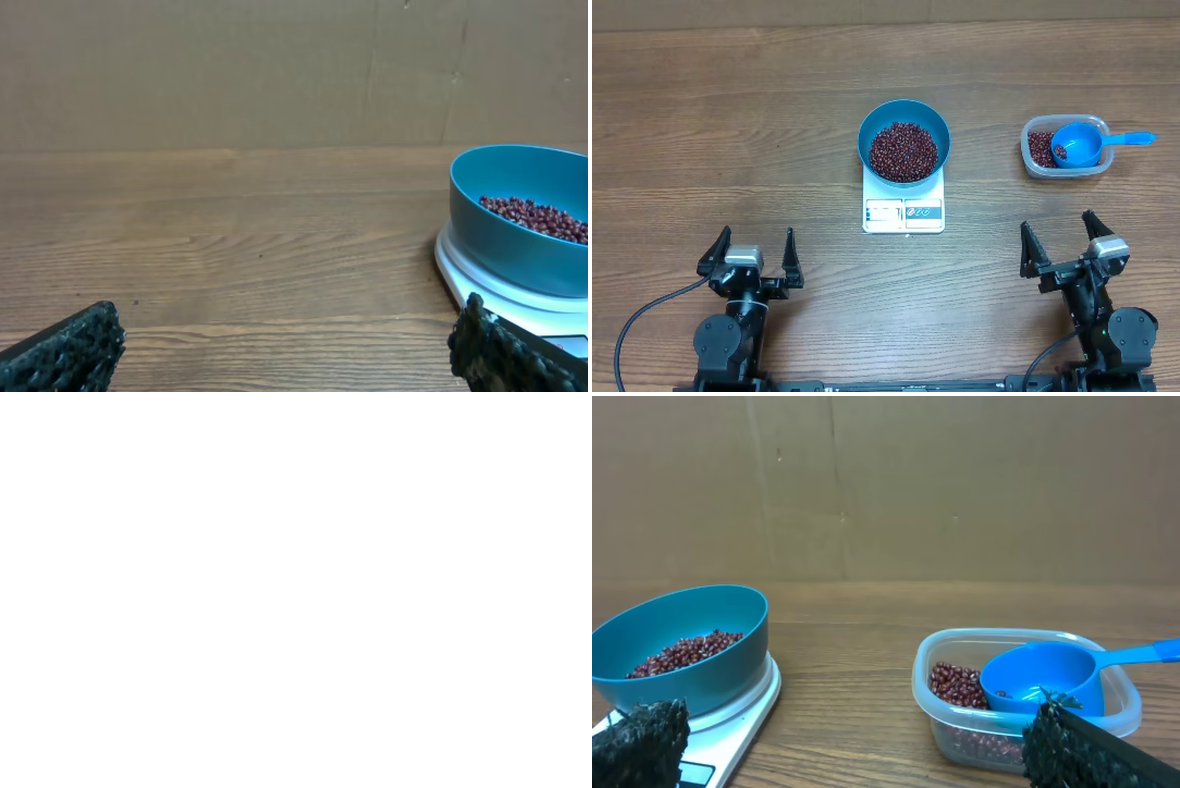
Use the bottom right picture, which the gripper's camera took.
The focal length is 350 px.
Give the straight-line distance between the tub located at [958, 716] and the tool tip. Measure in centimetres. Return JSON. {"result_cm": 17.4}
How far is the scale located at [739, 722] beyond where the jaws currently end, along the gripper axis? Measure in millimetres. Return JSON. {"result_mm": 170}
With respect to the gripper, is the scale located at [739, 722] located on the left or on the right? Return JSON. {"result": "left"}
